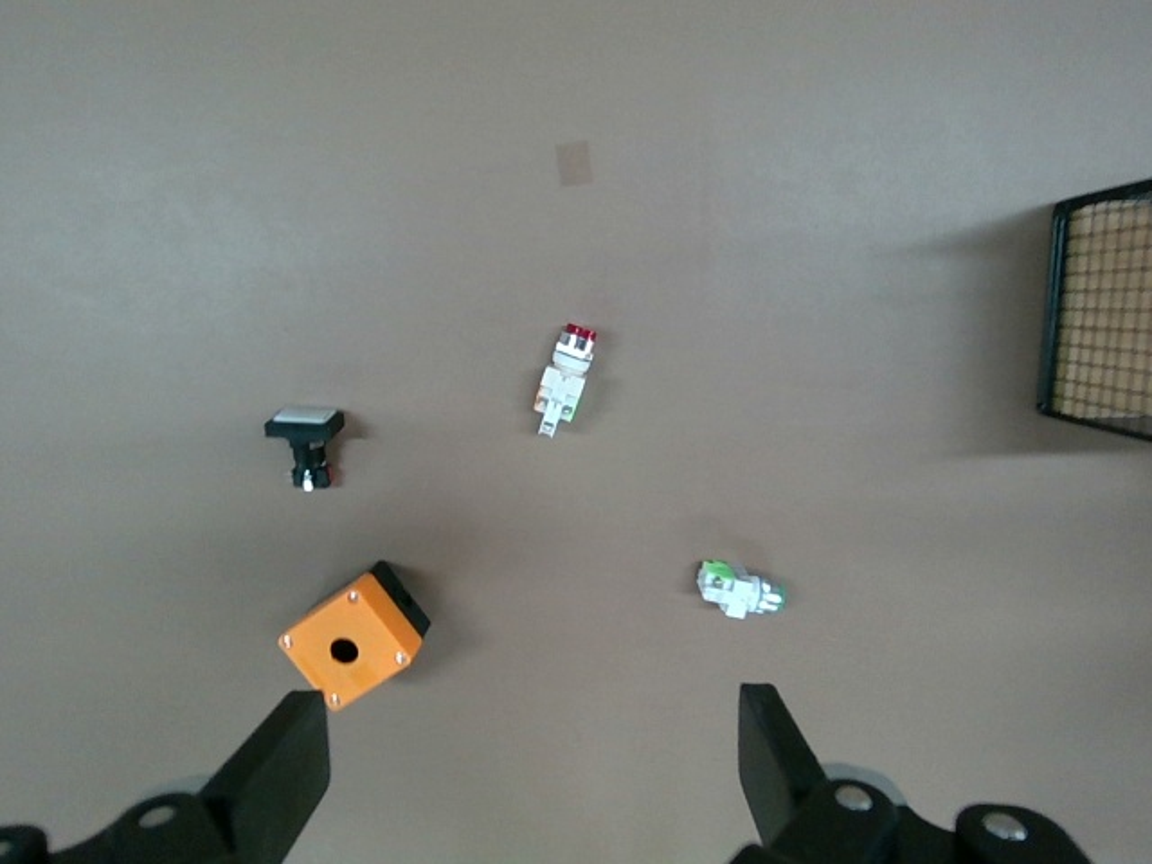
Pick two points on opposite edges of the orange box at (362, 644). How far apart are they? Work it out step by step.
Physical size ≈ 7.3 cm
Edges: (329, 599), (387, 677)
Apparent size = √((387 − 329)² + (677 − 599)²) = 97 px
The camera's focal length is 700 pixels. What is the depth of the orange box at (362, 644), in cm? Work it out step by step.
Distance = focal length × physical size / apparent size = 700 × 7.3 / 97 = 52.7 cm
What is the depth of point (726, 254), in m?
0.51
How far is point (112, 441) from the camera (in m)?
0.56
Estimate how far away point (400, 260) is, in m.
0.52
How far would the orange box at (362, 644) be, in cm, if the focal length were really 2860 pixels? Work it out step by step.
Distance = focal length × physical size / apparent size = 2860 × 7.3 / 97 = 215.2 cm
